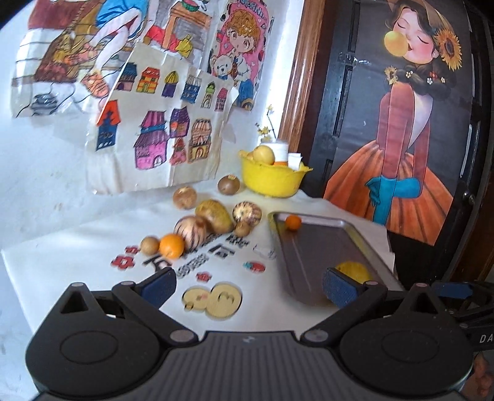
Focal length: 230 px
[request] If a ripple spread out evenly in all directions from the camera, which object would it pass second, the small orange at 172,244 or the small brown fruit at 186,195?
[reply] The small brown fruit.
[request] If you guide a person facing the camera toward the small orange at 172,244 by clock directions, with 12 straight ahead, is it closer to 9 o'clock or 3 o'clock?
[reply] 3 o'clock.
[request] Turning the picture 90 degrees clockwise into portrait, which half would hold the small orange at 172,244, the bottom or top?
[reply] Top.
